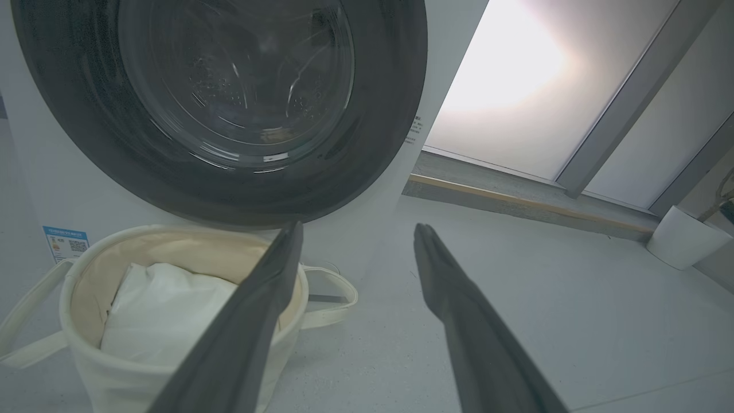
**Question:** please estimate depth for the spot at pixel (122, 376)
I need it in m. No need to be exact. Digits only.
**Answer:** 0.3

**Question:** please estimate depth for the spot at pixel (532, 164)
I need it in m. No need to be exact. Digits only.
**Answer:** 1.8

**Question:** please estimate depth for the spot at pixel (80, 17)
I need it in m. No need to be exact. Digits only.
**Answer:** 0.3

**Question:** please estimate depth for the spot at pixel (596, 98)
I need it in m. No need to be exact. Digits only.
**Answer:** 1.6

